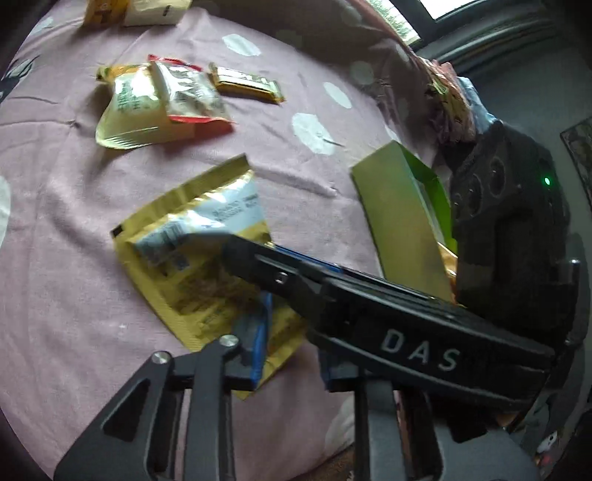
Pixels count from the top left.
> Determine the distance from the point at <293, 150> to the point at <197, 93>. Answer in cm.
11.5
> I need the actual distance from the point at <305, 208> to the point at <108, 295>, not the on-screen one. Answer in cm.
16.8
> In this picture, how far from the camera is the point at <293, 150>? Answer in cm.
22.2
> Which is nearer in depth, the point at <204, 268> or the point at <221, 112>?
point at <204, 268>
> Has the point at <108, 295> got more than 5 cm of space between it and the camera? Reply YES or NO.
YES
> Could you check which is nearer to the camera, the point at <105, 272> or the point at <305, 208>?
point at <105, 272>
> Range to the point at <197, 93>? Answer in cm.
14.4
